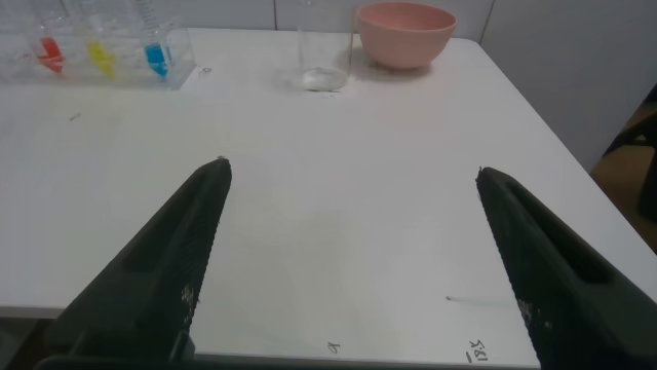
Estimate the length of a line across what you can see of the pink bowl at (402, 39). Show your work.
Actual size ≈ 12.5 cm
Edge pixels: (360, 35), (450, 35)
Size in the image = 450 - 360 = 90 px
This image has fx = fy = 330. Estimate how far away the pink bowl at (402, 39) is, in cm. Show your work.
Distance = focal length · actual size / size in the image = 330 · 12.5 / 90 = 45.8 cm
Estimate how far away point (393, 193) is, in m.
0.317
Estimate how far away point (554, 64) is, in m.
0.672
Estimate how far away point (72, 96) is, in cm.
44.3
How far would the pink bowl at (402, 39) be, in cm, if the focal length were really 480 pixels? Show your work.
Distance = focal length · actual size / size in the image = 480 · 12.5 / 90 = 66.7 cm
